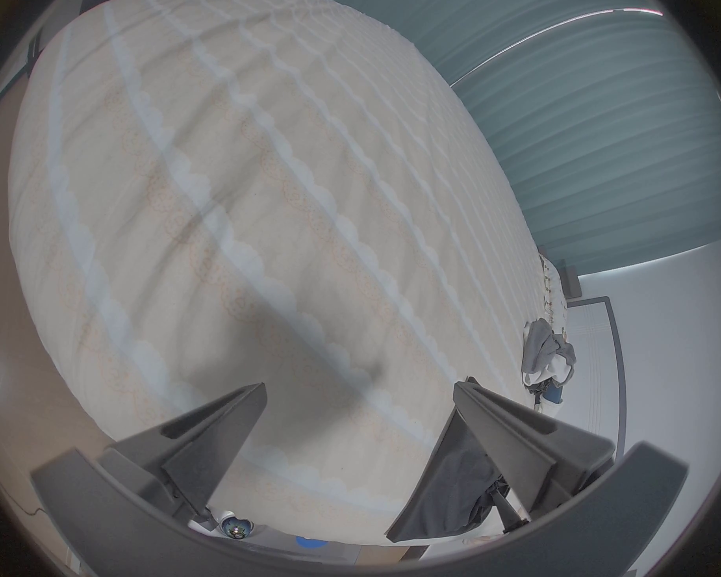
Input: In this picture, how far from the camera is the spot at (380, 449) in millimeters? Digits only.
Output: 139
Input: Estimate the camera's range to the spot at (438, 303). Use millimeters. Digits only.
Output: 216
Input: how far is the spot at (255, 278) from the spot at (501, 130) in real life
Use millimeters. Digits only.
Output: 1605
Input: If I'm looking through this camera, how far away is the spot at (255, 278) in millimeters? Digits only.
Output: 110
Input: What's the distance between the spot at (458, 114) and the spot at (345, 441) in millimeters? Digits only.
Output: 935
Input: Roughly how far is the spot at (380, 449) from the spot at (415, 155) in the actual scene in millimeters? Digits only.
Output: 340
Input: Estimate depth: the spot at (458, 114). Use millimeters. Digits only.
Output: 558
